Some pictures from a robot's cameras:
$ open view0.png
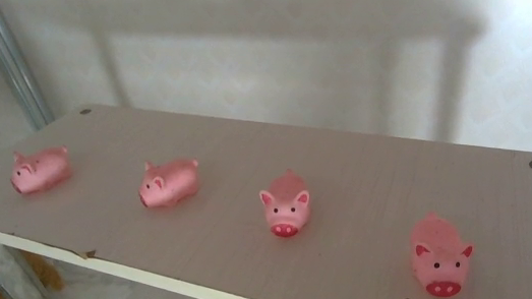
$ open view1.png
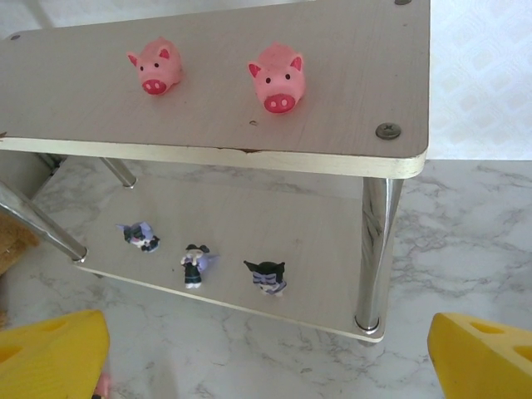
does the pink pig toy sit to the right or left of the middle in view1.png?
left
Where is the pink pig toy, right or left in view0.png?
right
